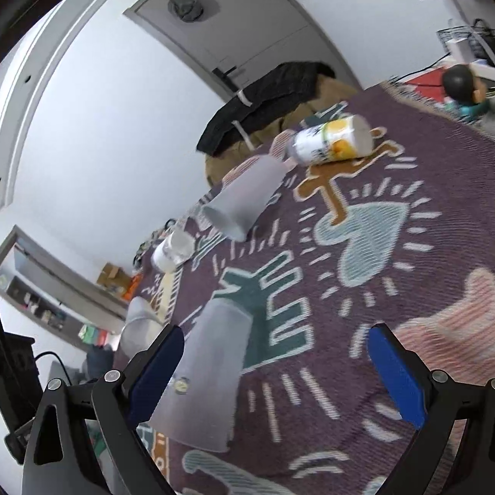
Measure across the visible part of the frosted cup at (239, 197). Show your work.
Actual size ≈ 15.7 cm
Edges: (219, 231), (267, 154)
Size in the image = √((267 - 219)² + (231 - 154)²) = 91 px
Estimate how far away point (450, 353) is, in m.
0.122
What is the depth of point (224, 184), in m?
0.518
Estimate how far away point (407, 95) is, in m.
0.316
